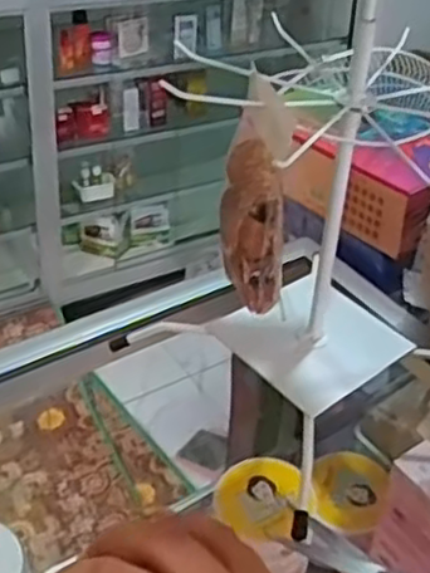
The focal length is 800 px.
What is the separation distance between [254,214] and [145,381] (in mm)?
1519

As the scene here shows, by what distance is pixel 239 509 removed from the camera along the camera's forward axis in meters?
0.654

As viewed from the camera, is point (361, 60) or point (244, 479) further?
point (244, 479)

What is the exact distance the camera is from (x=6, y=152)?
192.8cm

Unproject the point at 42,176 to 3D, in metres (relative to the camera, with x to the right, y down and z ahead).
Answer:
(-0.397, -0.259, 1.884)

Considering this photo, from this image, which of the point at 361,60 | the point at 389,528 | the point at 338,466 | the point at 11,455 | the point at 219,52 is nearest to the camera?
the point at 361,60

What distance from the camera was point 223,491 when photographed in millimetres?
657

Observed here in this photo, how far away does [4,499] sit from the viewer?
170.9cm

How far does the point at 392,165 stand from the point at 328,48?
164.3cm

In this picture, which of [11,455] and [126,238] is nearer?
[11,455]

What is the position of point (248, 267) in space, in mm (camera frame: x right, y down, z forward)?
(20, -12, 474)

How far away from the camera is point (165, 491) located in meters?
1.747

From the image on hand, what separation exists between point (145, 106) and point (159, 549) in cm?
176.1

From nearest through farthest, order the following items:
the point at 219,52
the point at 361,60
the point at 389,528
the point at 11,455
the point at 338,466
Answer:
the point at 361,60 → the point at 389,528 → the point at 338,466 → the point at 11,455 → the point at 219,52

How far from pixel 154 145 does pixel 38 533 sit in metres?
0.914

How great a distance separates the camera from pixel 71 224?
2124mm

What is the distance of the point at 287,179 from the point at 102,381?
136.3 cm

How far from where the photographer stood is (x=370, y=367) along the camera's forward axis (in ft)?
1.779

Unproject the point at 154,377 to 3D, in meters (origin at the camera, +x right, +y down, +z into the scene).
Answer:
(-0.136, 0.205, 1.925)

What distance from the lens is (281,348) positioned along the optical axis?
55.1 centimetres

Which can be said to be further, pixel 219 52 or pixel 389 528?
pixel 219 52

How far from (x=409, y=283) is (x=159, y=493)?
48.94 inches

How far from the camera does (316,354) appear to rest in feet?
1.821
